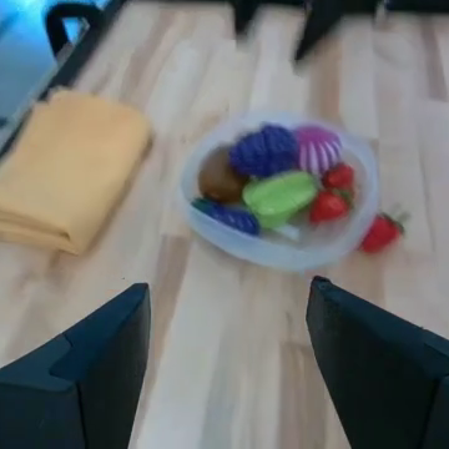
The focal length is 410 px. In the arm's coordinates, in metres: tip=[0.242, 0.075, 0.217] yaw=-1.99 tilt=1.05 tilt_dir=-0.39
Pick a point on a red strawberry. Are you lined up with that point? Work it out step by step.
Red strawberry: at (329, 207)
Spot straight below the gripper: below the picture
Error right in the picture ≈ 0.108 m
Error up in the picture ≈ 0.198 m
Picture right, in the arm's axes = (cos(yaw), sin(yaw)) = (cos(-1.99), sin(-1.99)) = (-0.407, -0.913)
Picture up, in the arm's axes = (-sin(yaw), cos(yaw)) = (0.913, -0.407)
Move = error right × picture right + error up × picture up = 0.108 × (-0.407, -0.913) + 0.198 × (0.913, -0.407) = (0.137, -0.179) m
Goal = tip + move = (0.242, 0.075) + (0.137, -0.179) = (0.379, -0.104) m
Distance to move = √(0.137² + (-0.179)²) = 0.225 m
Lined up (within 0.02 m)? 0.225 ≥ 0.02, so no
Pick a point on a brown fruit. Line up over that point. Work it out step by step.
Brown fruit: at (222, 182)
Spot straight below the gripper: below the picture
Error right in the picture ≈ 0.011 m
Error up in the picture ≈ 0.219 m
Picture right, in the arm's axes = (cos(yaw), sin(yaw)) = (cos(-1.99), sin(-1.99)) = (-0.407, -0.913)
Picture up, in the arm's axes = (-sin(yaw), cos(yaw)) = (0.913, -0.407)
Move = error right × picture right + error up × picture up = 0.011 × (-0.407, -0.913) + 0.219 × (0.913, -0.407) = (0.195, -0.099) m
Goal = tip + move = (0.242, 0.075) + (0.195, -0.099) = (0.437, -0.024) m
Distance to move = √(0.195² + (-0.099)²) = 0.219 m
Lined up before the move (within 0.02 m)? 0.219 ≥ 0.02, so no
